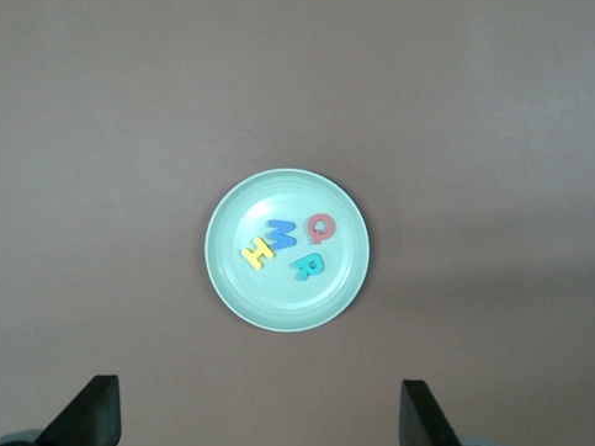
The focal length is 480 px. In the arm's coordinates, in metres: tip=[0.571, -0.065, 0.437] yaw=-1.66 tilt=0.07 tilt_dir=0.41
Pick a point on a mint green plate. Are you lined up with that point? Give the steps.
Mint green plate: at (309, 274)
Spot straight below the gripper: (295, 263)
Gap right in the image ≈ 0.018 m
Gap up in the image ≈ -0.012 m
Image right, in the arm's axes = (cos(yaw), sin(yaw)) = (cos(-1.66), sin(-1.66)) = (-0.089, -0.996)
Image up, in the arm's axes = (-sin(yaw), cos(yaw)) = (0.996, -0.089)
Move = gap right × image right + gap up × image up = 0.018 × (-0.089, -0.996) + (-0.012) × (0.996, -0.089) = (-0.014, -0.017) m
Goal = tip + move = (0.571, -0.065) + (-0.014, -0.017) = (0.557, -0.082) m
Length of the move = √((-0.014)² + (-0.017)²) = 0.022 m
Lined up (within 0.02 m)? 0.022 ≥ 0.02, so no
